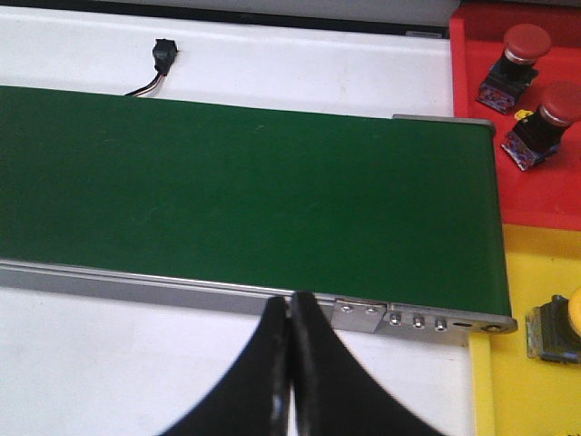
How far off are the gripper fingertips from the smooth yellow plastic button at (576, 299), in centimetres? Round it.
24
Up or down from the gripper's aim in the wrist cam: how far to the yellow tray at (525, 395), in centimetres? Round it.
17 down
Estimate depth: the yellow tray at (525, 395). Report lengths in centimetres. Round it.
32
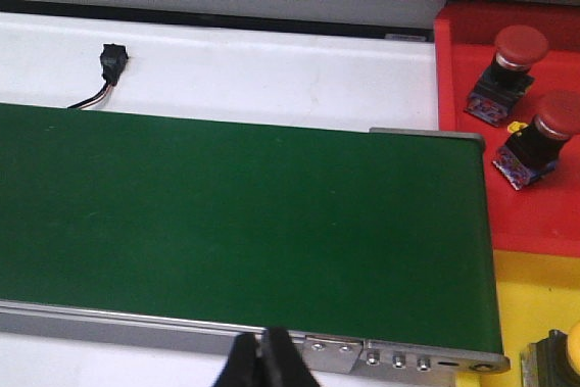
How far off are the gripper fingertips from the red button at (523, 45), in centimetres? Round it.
37
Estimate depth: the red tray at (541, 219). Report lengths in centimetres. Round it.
39
